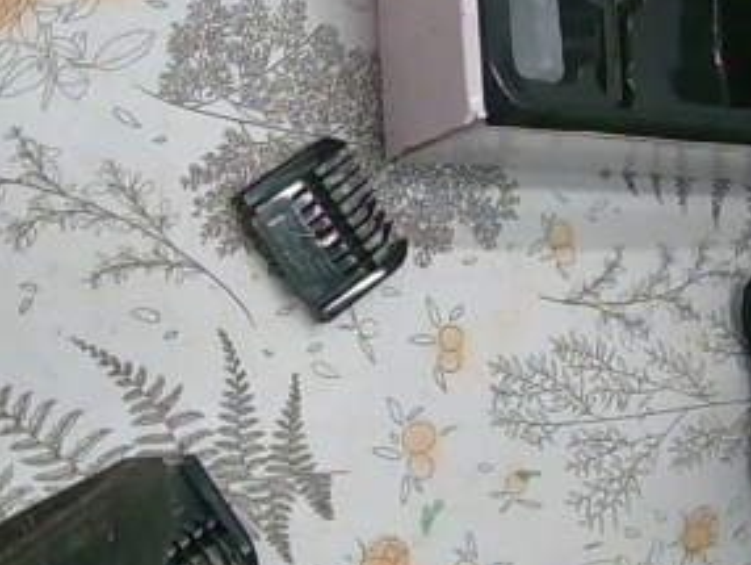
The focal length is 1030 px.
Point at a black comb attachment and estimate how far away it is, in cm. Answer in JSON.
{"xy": [316, 219], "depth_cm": 32.7}
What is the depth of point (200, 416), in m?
0.318
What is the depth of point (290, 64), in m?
0.334
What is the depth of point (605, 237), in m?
0.396
